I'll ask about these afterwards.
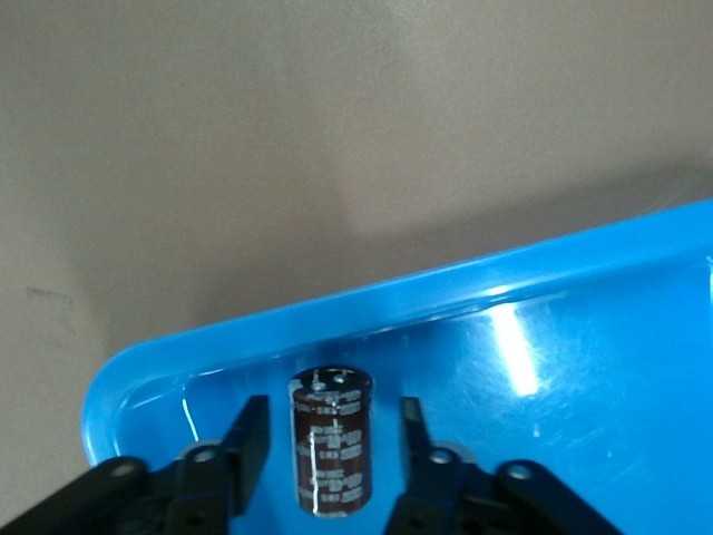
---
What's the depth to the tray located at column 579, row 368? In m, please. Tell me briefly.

Approximately 0.157 meters.

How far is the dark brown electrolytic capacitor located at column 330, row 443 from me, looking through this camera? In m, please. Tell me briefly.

Approximately 0.136 meters.

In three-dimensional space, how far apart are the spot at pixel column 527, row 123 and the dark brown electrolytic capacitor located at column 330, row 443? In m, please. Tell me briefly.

Estimated: 0.128 meters.

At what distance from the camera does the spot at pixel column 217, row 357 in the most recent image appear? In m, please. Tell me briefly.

Approximately 0.137 meters.

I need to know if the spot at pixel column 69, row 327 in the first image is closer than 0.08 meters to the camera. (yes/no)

No.

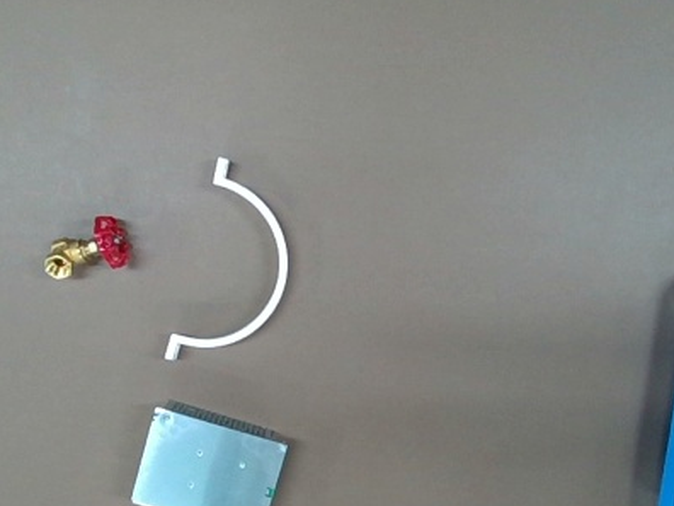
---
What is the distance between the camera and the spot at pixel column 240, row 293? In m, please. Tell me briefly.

Estimated at 0.639 meters.

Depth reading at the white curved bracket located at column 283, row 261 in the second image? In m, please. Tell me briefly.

Roughly 0.627 meters from the viewpoint.

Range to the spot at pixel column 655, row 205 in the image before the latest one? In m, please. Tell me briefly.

Approximately 0.153 meters.

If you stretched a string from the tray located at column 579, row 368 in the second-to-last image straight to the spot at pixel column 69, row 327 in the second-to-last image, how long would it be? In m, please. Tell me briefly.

Around 0.202 meters, point to point.

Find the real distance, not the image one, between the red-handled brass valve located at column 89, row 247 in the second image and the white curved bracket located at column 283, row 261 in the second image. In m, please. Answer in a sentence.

It's about 0.183 meters.

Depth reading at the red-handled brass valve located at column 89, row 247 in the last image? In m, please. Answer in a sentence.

The camera is 0.603 meters from the red-handled brass valve located at column 89, row 247 in the last image.

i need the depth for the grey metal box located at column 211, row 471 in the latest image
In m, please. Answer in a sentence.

The depth is 0.605 meters.

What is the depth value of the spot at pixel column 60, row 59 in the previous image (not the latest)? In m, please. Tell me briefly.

0.160 meters.

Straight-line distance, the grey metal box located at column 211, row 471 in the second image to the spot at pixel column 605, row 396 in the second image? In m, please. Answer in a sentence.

I get 0.393 meters.

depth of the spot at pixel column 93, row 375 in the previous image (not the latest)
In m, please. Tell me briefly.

Roughly 0.180 meters from the viewpoint.

